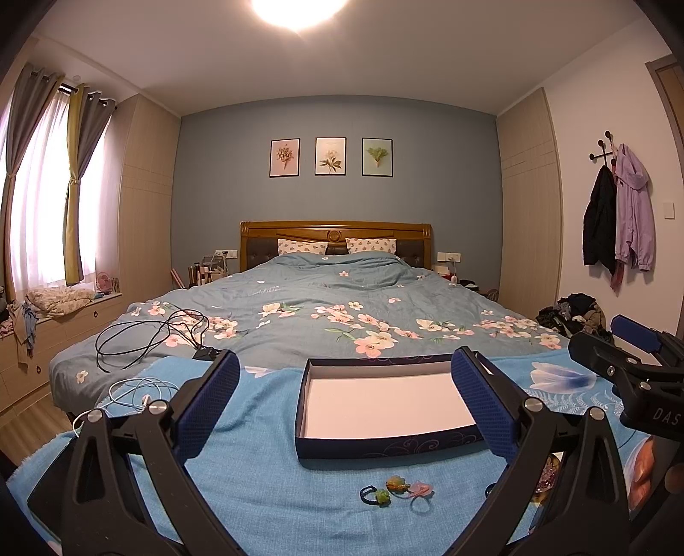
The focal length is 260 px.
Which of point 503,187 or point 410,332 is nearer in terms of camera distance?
point 410,332

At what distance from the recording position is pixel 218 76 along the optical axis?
1.665 meters

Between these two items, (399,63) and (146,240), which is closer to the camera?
(399,63)

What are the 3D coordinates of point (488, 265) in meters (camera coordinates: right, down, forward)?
(1.516, -0.108, 2.488)

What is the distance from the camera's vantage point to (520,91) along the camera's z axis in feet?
5.259

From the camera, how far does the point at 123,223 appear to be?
5.556ft

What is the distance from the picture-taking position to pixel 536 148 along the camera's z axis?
5.534 ft

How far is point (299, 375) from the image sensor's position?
1.306 feet

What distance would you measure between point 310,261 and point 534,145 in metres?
2.285

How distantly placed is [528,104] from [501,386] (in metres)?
2.814

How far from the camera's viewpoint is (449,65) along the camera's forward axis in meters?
1.545

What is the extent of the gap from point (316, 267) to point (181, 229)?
5.573ft

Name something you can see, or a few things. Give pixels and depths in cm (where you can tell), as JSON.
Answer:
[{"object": "round ceiling lamp", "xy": [295, 11]}, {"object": "bed", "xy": [342, 307], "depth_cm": 98.5}]

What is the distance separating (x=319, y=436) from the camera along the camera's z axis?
0.858ft

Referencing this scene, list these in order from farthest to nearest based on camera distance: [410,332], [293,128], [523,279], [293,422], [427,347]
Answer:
[293,128]
[523,279]
[410,332]
[427,347]
[293,422]

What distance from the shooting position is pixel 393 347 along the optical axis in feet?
2.158

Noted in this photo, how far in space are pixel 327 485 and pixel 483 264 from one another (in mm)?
2744

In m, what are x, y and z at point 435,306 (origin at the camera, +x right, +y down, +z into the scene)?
(0.423, 0.144, 1.181)
